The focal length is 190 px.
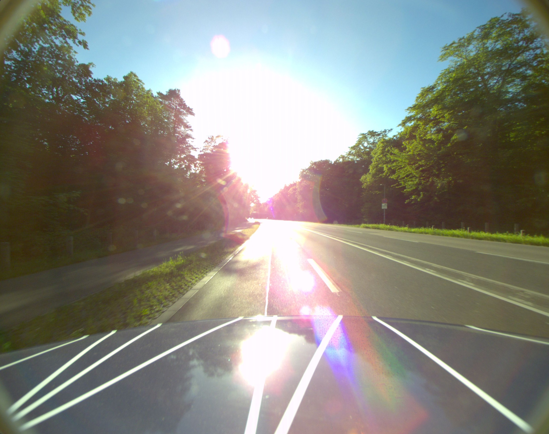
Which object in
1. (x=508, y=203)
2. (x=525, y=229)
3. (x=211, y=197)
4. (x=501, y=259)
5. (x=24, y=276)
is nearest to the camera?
(x=24, y=276)

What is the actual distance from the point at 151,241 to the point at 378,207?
93.4 feet

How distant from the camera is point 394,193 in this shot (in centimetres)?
2280

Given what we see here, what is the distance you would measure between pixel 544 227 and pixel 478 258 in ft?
28.8

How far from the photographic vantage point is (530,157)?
1493 cm

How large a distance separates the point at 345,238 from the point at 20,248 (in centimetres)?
1596

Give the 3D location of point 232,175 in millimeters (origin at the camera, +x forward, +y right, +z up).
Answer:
(37119, -8309, 8390)

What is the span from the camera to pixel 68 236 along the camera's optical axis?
26.4 feet

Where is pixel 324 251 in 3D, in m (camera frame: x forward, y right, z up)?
(9.21, 2.32, -1.53)

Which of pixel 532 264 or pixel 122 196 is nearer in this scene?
pixel 532 264

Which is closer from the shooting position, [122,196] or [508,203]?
[122,196]

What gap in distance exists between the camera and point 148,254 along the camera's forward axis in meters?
8.82

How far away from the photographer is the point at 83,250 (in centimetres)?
836

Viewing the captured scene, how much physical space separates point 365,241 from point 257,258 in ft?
24.5

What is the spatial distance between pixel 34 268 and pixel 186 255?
441 cm

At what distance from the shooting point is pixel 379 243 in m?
11.2

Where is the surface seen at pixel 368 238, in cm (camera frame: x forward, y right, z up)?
(1343, 648, -136)

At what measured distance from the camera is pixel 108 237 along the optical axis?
836cm

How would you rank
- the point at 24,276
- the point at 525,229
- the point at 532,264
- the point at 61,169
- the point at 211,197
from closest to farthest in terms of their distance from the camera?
1. the point at 24,276
2. the point at 532,264
3. the point at 61,169
4. the point at 525,229
5. the point at 211,197

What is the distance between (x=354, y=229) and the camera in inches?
892

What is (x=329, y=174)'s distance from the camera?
2229 inches

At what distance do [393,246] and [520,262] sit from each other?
4.09 metres

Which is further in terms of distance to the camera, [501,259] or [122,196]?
[122,196]
